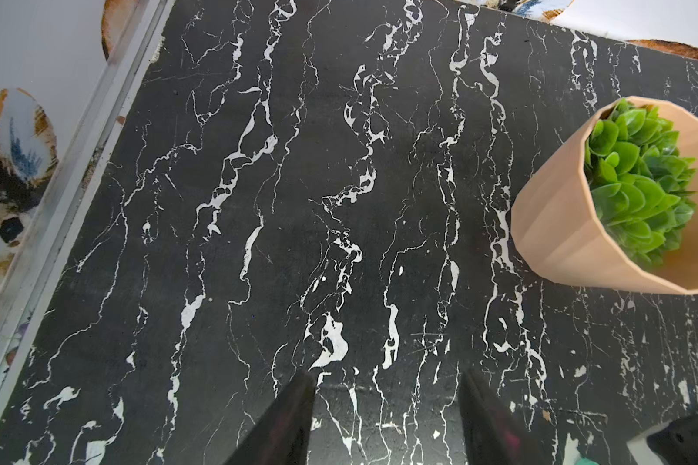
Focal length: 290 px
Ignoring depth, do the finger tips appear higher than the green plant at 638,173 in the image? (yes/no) No.
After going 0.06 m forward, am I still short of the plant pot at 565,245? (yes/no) yes
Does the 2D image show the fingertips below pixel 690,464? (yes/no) No.
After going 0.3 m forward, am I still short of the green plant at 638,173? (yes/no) no
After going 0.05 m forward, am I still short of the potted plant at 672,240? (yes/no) yes
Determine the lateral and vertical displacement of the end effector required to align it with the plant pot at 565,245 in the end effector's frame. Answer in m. Aligning the claw with the plant pot at 565,245 in the tool frame takes 0.131 m to the right and 0.026 m down.
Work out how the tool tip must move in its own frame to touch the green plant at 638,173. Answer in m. The gripper should go 0.164 m to the right, 0.027 m up and 0.122 m forward.
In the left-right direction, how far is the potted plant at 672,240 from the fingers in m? 0.203 m to the right, more or less.
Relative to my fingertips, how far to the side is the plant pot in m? Estimate: 0.131 m to the right.
